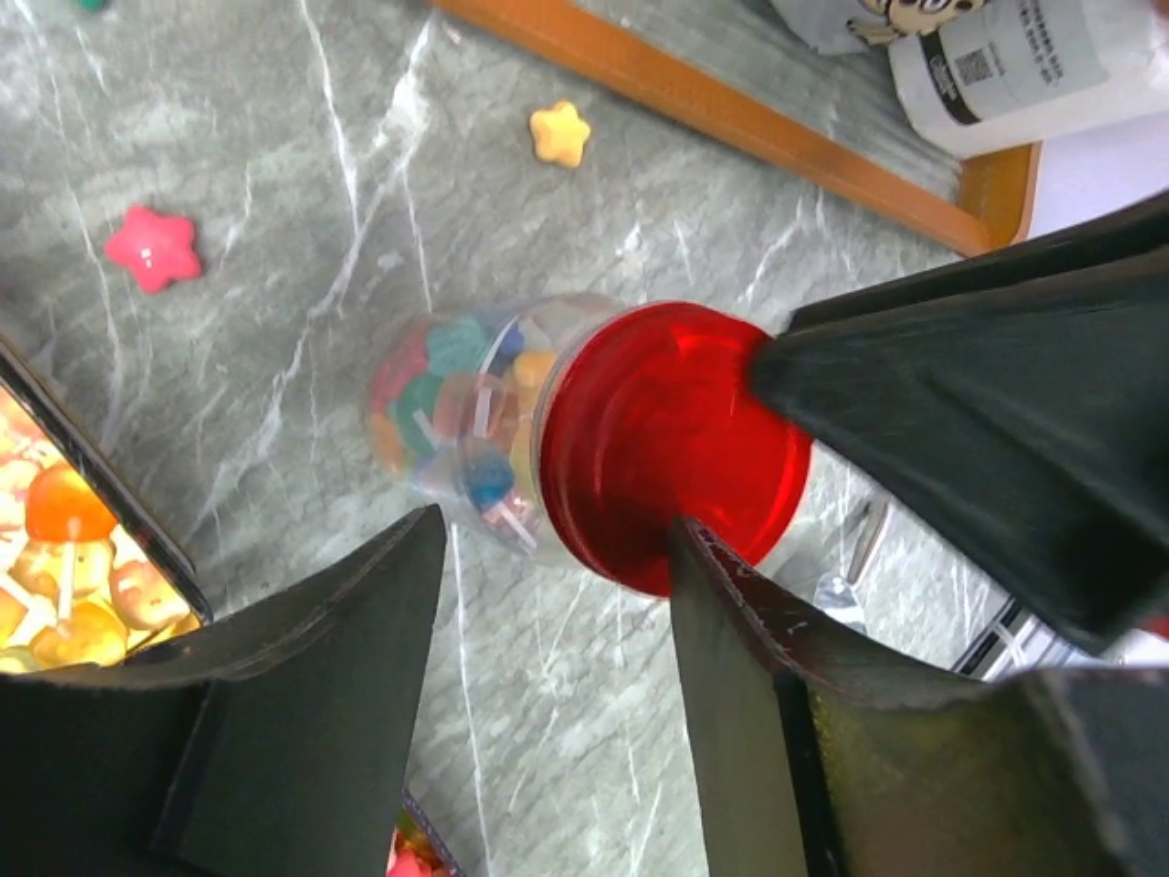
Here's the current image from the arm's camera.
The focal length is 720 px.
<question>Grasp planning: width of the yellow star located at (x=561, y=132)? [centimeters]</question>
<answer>2.1 cm.</answer>
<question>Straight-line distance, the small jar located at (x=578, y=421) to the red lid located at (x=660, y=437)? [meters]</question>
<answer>0.018 m.</answer>
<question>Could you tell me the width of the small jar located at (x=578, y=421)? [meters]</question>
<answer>0.057 m.</answer>
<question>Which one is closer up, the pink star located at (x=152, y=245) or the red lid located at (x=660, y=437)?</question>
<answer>The red lid.</answer>
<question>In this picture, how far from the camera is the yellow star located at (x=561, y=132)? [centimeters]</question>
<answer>26.4 cm.</answer>
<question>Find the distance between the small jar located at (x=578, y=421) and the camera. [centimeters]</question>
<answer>13.9 cm.</answer>
